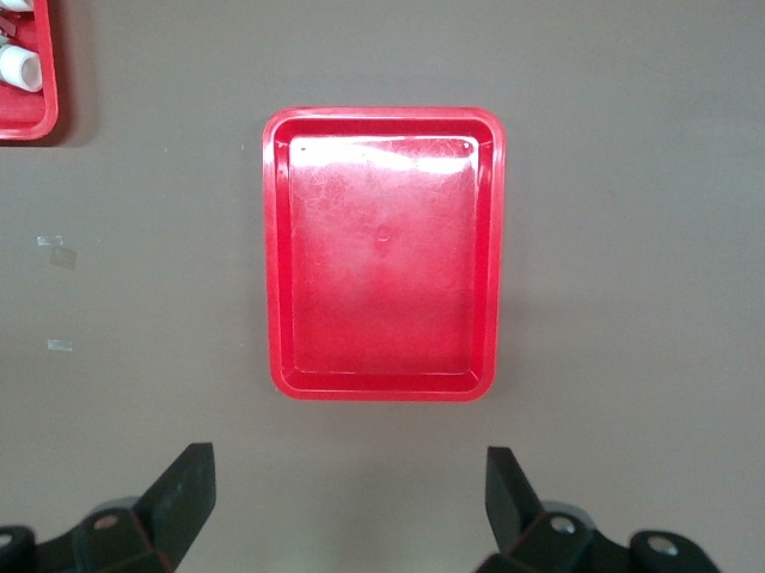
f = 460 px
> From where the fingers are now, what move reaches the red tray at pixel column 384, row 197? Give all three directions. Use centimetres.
right 1.3 centimeters, then up 12.1 centimeters, then forward 39.2 centimeters
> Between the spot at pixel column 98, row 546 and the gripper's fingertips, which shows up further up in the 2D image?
the gripper's fingertips
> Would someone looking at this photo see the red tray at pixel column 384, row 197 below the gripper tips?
no
